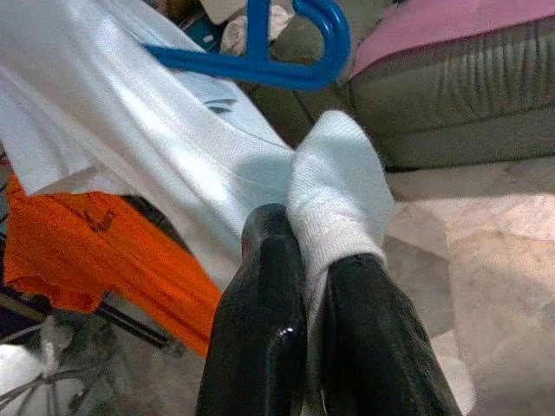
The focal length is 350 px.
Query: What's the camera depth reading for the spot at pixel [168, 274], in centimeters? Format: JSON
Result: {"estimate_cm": 69.6}
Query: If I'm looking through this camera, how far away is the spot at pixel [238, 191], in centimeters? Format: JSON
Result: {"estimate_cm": 11.7}
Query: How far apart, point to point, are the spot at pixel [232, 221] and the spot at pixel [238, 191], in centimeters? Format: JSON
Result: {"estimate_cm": 1.1}
